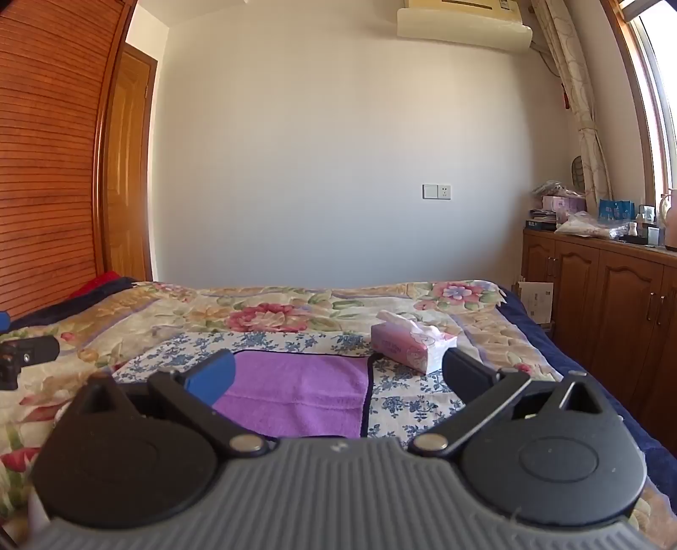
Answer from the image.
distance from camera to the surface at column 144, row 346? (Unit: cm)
66.5 centimetres
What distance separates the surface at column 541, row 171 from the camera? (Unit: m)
1.627 metres
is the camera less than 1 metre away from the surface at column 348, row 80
no
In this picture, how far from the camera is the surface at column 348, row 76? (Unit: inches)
64.2 inches
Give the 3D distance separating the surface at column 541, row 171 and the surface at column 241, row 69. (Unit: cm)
205.9 centimetres
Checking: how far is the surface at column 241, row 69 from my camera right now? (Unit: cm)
166.2 centimetres
